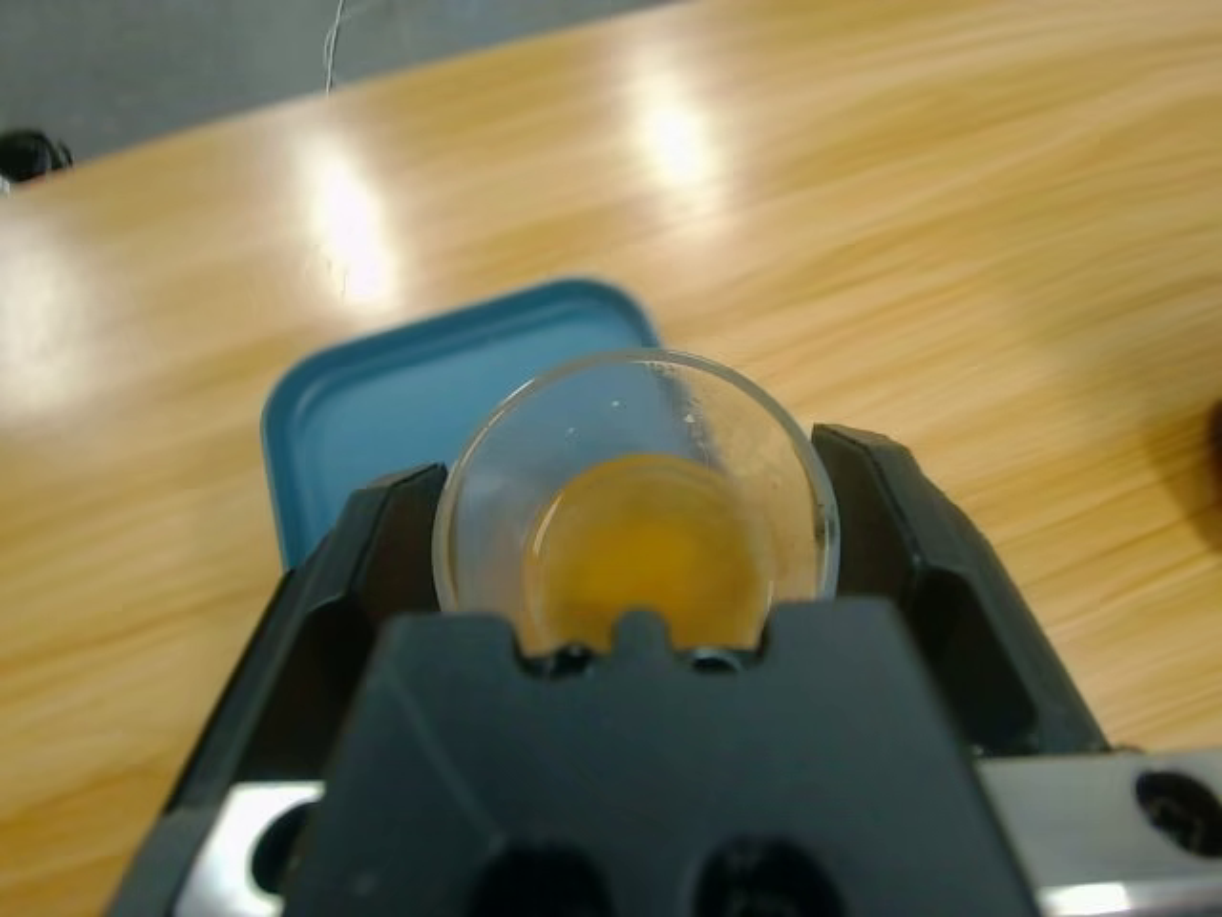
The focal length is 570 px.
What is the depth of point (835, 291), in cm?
26.3
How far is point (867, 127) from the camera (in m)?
0.29
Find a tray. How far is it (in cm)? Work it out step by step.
Location: (373, 409)
Edges: (268, 481), (596, 281)
Size in the image = √((596 − 268)² + (481 − 281)²) = 384 px
Actual size ≈ 16.4 cm
Depth = focal length × actual size ÷ size in the image = 570 × 16.4 ÷ 384 = 24.3 cm
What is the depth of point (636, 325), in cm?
25.5
